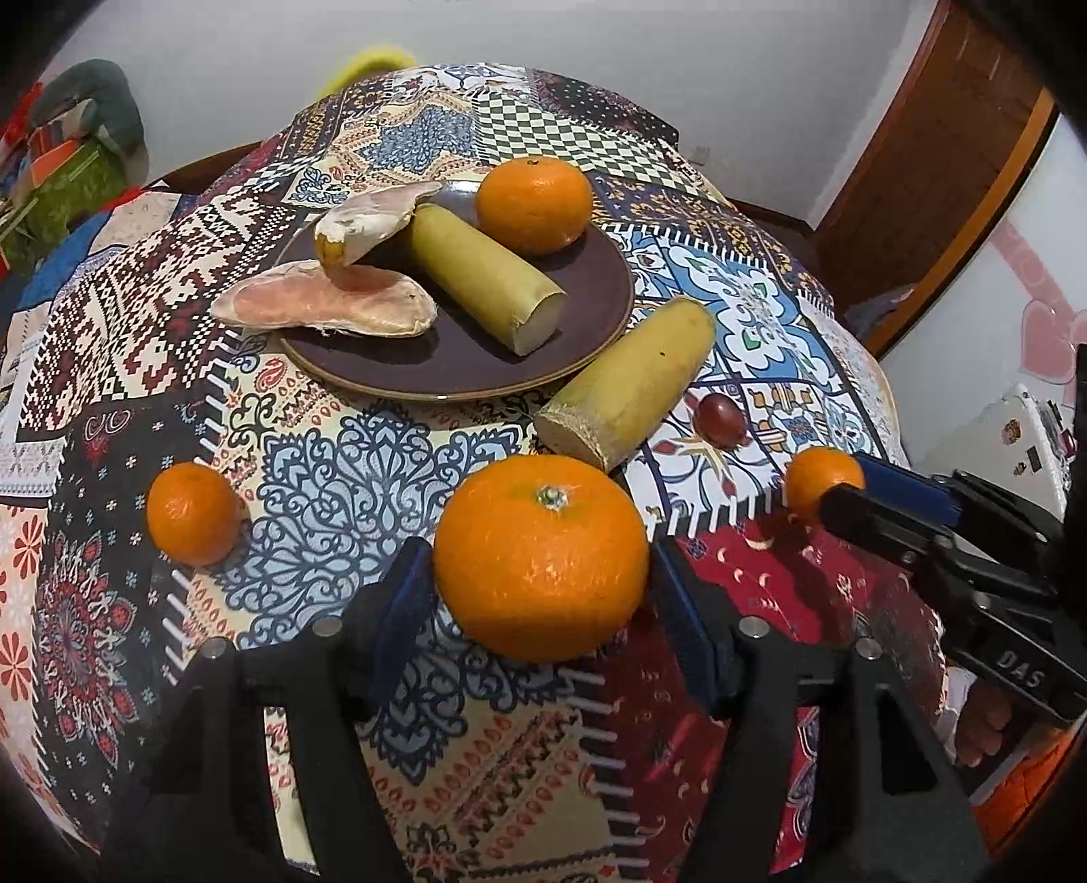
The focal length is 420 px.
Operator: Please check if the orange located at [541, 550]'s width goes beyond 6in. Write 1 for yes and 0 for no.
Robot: 0
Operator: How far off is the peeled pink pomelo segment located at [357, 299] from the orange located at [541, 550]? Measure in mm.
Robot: approximately 134mm
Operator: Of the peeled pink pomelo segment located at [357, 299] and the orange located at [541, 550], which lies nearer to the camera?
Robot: the orange
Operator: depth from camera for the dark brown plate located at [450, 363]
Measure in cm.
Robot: approximately 17.6cm
